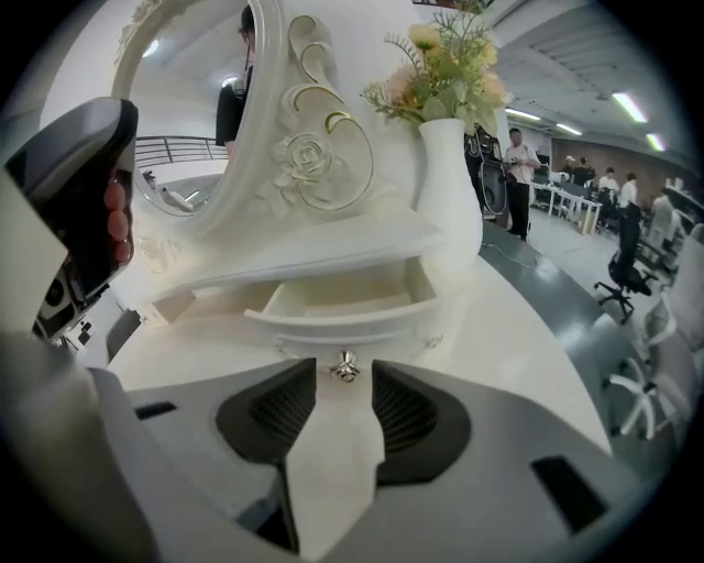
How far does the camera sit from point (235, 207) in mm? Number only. 234
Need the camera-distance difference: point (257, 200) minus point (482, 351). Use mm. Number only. 100
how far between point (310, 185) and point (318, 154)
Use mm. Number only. 43
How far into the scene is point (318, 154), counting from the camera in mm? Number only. 181
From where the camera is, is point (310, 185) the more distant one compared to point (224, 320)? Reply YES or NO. NO.
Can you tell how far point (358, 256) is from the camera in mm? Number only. 137
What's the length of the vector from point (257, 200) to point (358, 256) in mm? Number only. 213
